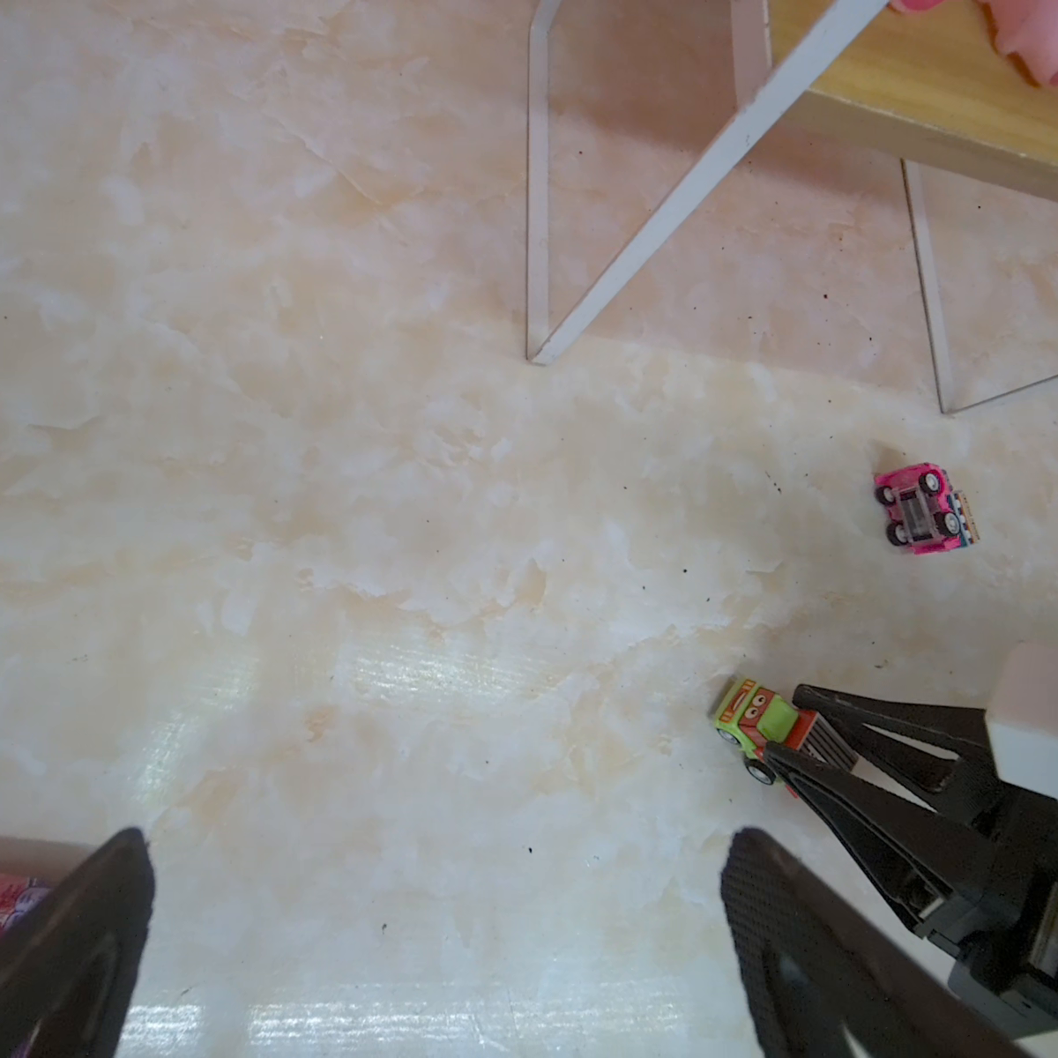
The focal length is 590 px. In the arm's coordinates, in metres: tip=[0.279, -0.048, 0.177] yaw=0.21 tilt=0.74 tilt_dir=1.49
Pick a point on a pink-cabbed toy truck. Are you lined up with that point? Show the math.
Pink-cabbed toy truck: pixel (934, 526)
Where the gripper would land, going straight down: (344, 739)
Error right in the image ~ 0.318 m
Error up in the image ~ 0.098 m
Image right, in the arm's axes = (cos(yaw), sin(yaw)) = (cos(0.21), sin(0.21)) = (0.978, 0.208)
Image up, in the arm's axes = (-sin(yaw), cos(yaw)) = (-0.208, 0.978)
Move = error right * image right + error up * image up = 0.318 * (0.978, 0.208) + 0.098 * (-0.208, 0.978) = (0.291, 0.162) m
Target = tip + move = (0.279, -0.048) + (0.291, 0.162) = (0.570, 0.114) m
Distance to move = sqrt(0.291**2 + 0.162**2) = 0.333 m
Lined up (within 0.02 m)? 0.333 >= 0.02, so no
